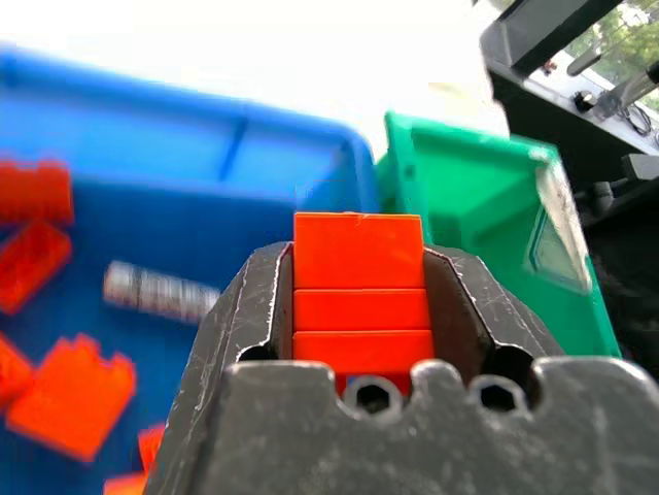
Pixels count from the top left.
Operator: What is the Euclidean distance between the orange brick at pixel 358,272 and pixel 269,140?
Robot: Approximately 5.0 inches
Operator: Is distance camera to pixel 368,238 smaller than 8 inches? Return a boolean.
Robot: True
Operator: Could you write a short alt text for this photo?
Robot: A dark, scuffed gripper holds red-orange blocks above a blue bin and a green bin.
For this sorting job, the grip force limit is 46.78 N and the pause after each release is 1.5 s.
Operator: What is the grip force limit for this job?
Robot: The grip force limit is 46.78 N.
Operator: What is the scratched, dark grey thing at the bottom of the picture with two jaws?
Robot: It is a robot-style gripper, seen from close up.
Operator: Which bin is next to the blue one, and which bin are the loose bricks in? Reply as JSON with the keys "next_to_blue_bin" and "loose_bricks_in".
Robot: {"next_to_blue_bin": "green bin", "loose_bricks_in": "blue bin"}
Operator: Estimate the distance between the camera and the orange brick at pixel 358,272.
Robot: Approximately 3.6 inches
